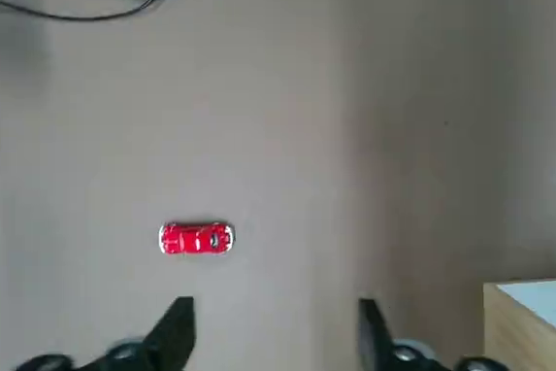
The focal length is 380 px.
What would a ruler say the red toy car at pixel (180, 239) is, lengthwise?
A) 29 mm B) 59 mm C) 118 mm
C
